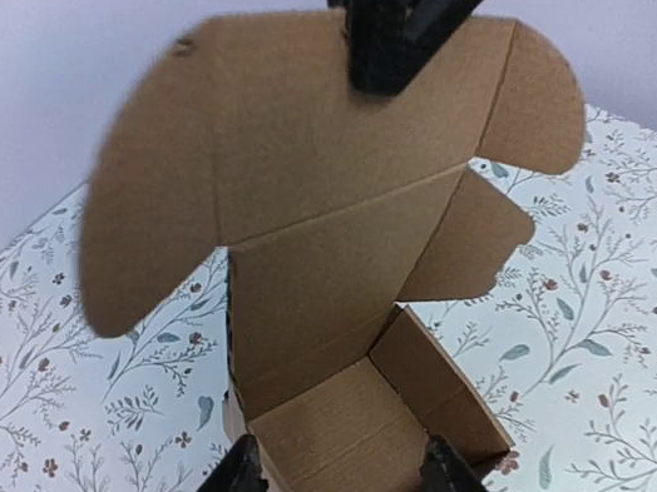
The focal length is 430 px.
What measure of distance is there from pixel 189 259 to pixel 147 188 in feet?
0.077

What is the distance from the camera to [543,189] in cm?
39.6

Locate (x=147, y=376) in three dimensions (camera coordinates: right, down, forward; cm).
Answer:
(-14.9, 10.8, 32.0)

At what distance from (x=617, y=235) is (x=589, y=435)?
0.200 metres

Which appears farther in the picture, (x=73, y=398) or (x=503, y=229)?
(x=73, y=398)

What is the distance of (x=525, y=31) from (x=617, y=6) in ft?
1.644

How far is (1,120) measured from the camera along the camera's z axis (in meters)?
0.400

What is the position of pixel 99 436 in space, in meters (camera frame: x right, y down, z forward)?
(-0.184, 0.153, 0.287)

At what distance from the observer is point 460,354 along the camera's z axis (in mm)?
298

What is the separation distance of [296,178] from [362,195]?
30 millimetres

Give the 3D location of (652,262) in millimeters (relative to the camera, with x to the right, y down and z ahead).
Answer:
(300, 17, 317)

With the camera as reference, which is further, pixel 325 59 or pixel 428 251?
pixel 428 251

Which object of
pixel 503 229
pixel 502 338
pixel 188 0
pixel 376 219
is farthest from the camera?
pixel 188 0

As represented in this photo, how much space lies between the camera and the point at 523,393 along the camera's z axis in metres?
0.269

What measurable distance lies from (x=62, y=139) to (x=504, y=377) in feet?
1.855

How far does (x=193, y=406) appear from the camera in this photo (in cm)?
29.9

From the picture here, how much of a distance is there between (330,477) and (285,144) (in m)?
0.199

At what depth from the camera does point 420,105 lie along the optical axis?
114 millimetres

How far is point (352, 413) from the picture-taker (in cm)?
24.5

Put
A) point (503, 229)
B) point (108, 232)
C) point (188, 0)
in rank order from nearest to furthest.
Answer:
point (108, 232) < point (503, 229) < point (188, 0)

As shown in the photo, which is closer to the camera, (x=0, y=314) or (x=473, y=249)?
(x=473, y=249)

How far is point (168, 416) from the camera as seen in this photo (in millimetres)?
295

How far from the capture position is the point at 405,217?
0.154 metres
